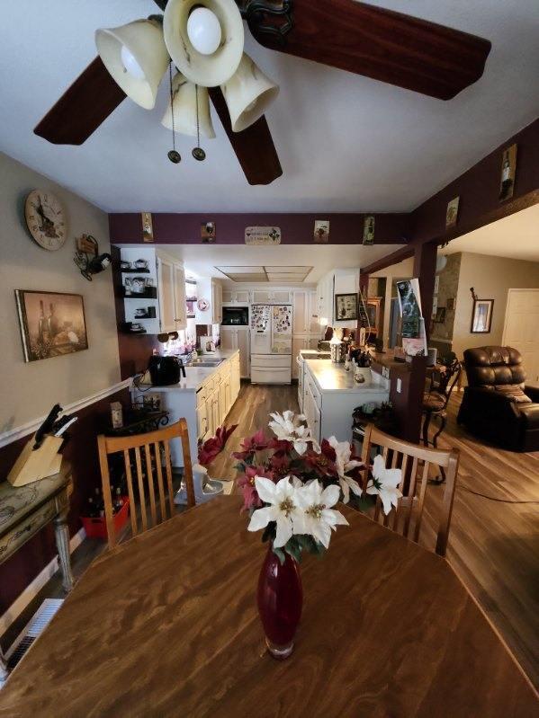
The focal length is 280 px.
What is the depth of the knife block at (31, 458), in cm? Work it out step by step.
Opposite edges: (7, 475), (62, 457)
True span ≈ 29.0 cm
Apparent span = √((62 - 7)² + (475 - 457)²) = 58 px
Distance from the camera = focal length · true span / apparent span = 280 · 29.0 / 58 = 140.0 cm
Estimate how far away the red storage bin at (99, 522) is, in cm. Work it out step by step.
Opposite edges: (85, 533), (129, 509)
True span ≈ 35.8 cm
Apparent span = √((129 - 85)² + (533 - 509)²) = 50 px
Distance from the camera = focal length · true span / apparent span = 280 · 35.8 / 50 = 200.5 cm
